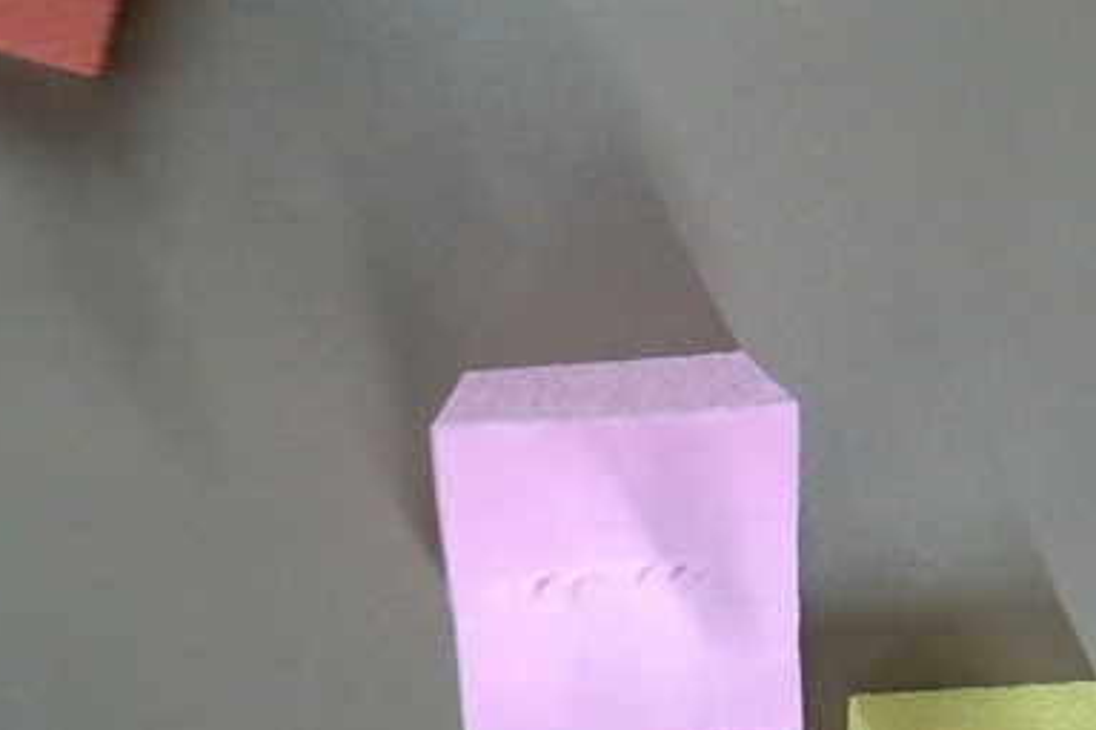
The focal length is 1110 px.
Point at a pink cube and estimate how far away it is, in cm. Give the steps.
Pixel: (616, 499)
Edges: (448, 573), (796, 546)
Span in pixels = sqrt((796 - 448)^2 + (573 - 546)^2) = 349 px
True span: about 5.9 cm
Distance from the camera = focal length * true span / span in pixels = 1110 * 5.9 / 349 = 18.8 cm
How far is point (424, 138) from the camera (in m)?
0.229
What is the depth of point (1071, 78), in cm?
23.1
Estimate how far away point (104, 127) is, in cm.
22.7
